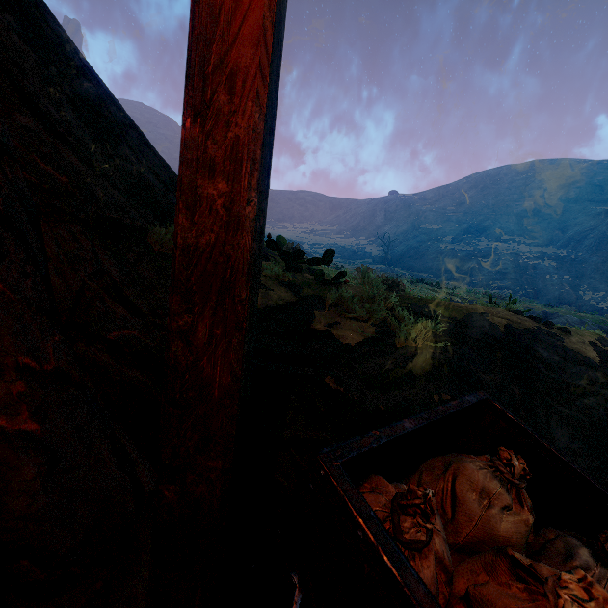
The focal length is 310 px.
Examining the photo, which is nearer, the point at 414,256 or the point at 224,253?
the point at 224,253

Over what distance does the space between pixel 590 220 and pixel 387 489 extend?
7018cm

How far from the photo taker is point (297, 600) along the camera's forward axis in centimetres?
86

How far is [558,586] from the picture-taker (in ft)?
2.72

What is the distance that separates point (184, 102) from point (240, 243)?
45cm

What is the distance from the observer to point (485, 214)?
6653 cm

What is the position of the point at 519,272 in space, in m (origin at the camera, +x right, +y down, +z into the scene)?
(29.40, -4.34, 42.05)

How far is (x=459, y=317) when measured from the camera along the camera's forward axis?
3872mm

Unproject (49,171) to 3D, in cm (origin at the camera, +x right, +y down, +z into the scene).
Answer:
(-193, -100, 234)

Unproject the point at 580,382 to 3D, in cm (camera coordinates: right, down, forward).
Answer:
(288, 81, 322)

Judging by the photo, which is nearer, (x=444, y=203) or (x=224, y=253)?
(x=224, y=253)

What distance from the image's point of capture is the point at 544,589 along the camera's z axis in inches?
32.4

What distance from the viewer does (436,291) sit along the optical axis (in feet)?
60.7

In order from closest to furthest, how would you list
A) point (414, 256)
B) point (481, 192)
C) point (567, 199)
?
point (414, 256), point (567, 199), point (481, 192)

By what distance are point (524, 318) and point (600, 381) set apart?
138 cm

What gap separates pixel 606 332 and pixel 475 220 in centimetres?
5325

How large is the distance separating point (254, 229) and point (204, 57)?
1.63 feet

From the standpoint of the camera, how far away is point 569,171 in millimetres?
67068

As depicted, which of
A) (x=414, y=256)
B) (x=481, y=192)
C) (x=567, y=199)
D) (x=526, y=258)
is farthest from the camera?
(x=481, y=192)

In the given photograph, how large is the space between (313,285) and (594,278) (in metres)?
49.4

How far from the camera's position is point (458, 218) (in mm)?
66765

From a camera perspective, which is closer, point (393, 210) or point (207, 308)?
point (207, 308)

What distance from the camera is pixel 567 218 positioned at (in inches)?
2215
